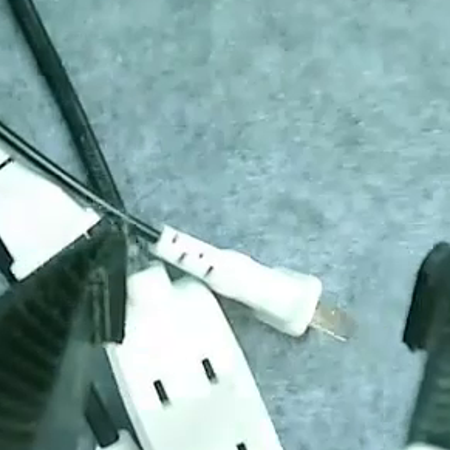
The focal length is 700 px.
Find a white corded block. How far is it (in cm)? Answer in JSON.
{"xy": [197, 410], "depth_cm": 16.8}
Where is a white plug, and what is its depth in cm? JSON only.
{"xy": [282, 296], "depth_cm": 17.3}
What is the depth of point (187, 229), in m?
0.182
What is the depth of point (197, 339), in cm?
16.8
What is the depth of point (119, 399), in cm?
17.8
